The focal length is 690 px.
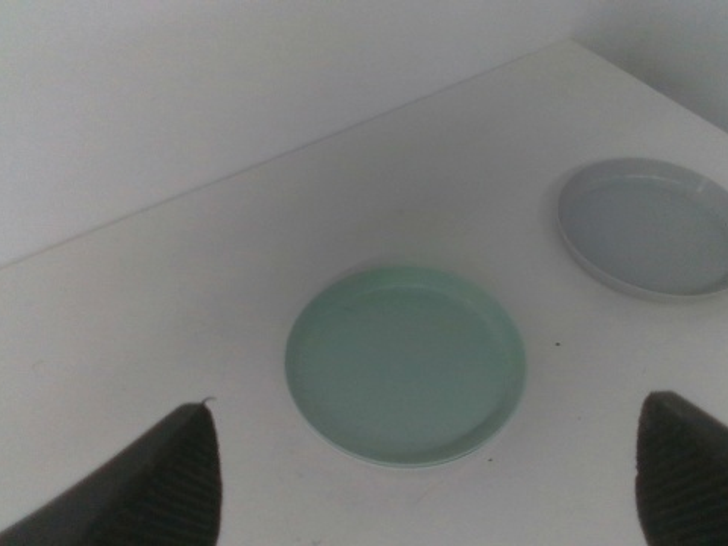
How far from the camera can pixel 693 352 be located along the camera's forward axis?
0.561 metres

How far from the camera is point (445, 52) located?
0.789 meters

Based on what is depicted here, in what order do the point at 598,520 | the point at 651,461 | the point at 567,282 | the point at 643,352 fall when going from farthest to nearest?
the point at 567,282 → the point at 643,352 → the point at 598,520 → the point at 651,461

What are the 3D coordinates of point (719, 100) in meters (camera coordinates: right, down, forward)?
(0.472, -0.229, 0.891)

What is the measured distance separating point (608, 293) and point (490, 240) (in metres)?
0.123

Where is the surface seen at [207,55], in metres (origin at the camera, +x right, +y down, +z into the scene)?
(-0.137, -0.191, 0.613)

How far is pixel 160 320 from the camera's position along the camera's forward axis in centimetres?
60.0

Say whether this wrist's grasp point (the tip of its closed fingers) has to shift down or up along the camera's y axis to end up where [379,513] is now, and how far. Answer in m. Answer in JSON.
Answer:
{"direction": "down", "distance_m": 0.135}

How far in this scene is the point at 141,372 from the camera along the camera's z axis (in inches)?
22.16

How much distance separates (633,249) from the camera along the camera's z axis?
63.8 centimetres

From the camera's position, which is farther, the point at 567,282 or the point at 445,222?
the point at 445,222

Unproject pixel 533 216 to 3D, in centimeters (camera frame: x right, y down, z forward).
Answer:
(17.0, -5.7, 68.4)

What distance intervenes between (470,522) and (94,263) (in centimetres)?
40.6

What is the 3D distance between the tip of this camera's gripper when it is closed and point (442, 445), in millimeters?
400

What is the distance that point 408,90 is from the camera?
793 millimetres

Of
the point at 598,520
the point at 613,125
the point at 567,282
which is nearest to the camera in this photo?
the point at 598,520

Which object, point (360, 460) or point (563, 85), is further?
point (563, 85)

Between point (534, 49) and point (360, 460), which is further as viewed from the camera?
point (534, 49)

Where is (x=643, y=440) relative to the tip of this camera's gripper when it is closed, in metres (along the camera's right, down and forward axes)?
(0.036, -0.003, -0.005)

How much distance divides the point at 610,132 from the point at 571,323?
29.4cm

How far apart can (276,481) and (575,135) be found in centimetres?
50.9

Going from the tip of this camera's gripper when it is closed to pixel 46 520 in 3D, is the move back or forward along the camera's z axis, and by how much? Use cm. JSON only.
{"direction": "back", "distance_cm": 3.5}

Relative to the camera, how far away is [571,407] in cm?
53.0

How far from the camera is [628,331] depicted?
22.76 inches

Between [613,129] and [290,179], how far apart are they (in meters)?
0.371

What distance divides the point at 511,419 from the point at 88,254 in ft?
1.348

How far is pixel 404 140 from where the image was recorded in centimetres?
77.8
